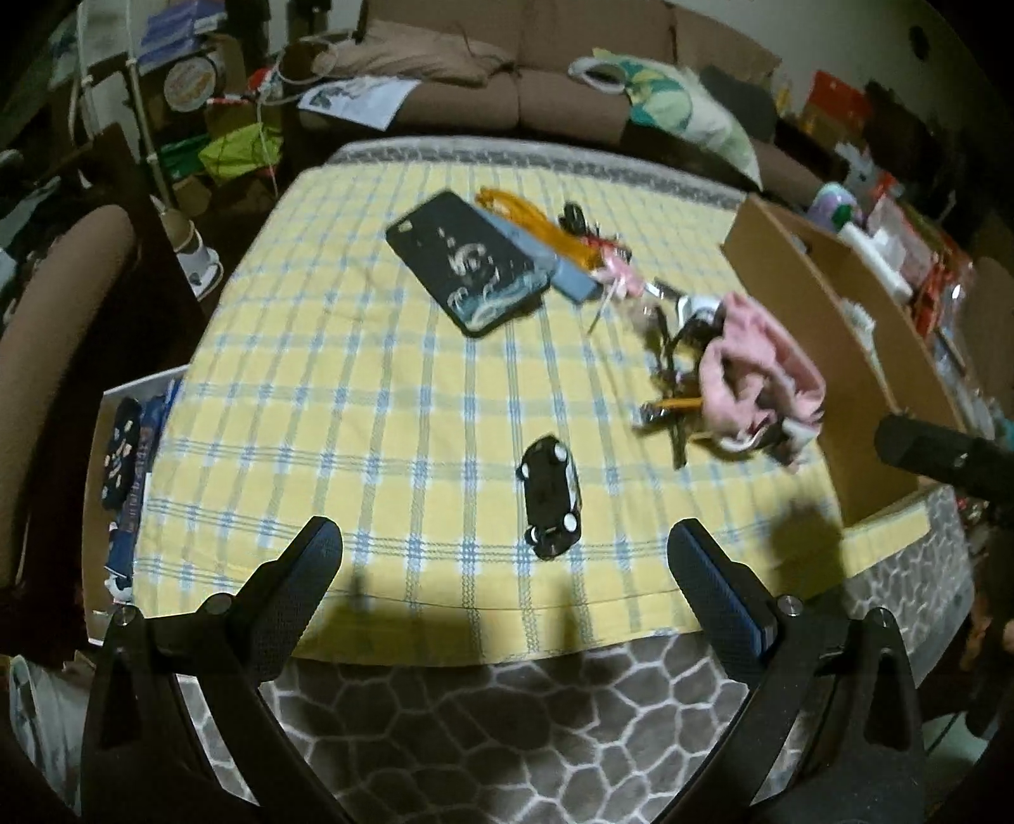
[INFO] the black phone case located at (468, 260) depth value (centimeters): 30
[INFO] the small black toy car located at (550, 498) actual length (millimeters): 68
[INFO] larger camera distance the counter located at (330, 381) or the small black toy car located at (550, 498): counter
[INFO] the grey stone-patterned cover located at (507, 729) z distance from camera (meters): 0.15
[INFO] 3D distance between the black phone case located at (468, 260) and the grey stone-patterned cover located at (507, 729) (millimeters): 319
